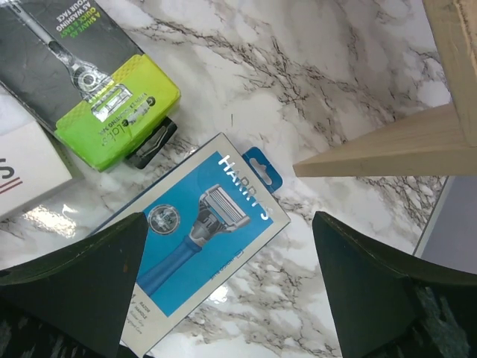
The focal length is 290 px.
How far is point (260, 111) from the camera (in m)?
0.32
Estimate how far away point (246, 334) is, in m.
0.32
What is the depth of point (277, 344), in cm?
33.1
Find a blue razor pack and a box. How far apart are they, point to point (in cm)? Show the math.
Blue razor pack: at (212, 212), depth ≈ 27.6 cm
Box: at (75, 70), depth ≈ 22.9 cm
Offset across the image ≈ 15.7 cm
Depth offset = 27.6 - 22.9 = 4.7 cm
Distance = √(offset across the image² + depth offset²) = √(15.7² + 4.7²) = 16.4 cm
